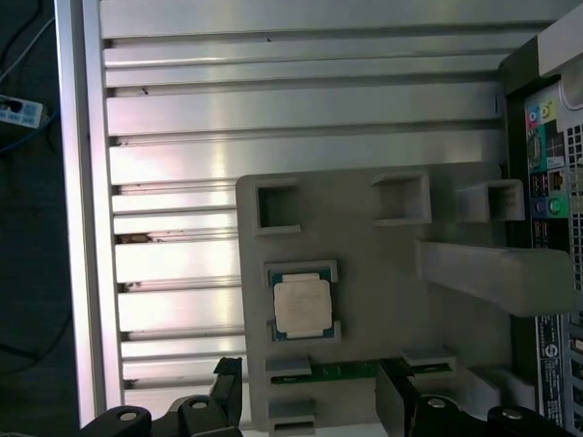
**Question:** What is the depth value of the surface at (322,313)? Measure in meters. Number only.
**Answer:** 0.290

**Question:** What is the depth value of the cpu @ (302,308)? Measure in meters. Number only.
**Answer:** 0.289

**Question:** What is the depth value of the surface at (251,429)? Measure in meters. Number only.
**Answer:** 0.308

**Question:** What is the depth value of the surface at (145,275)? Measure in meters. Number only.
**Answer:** 0.307

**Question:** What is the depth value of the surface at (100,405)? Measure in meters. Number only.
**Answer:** 0.301

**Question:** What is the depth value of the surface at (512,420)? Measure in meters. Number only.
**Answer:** 0.096

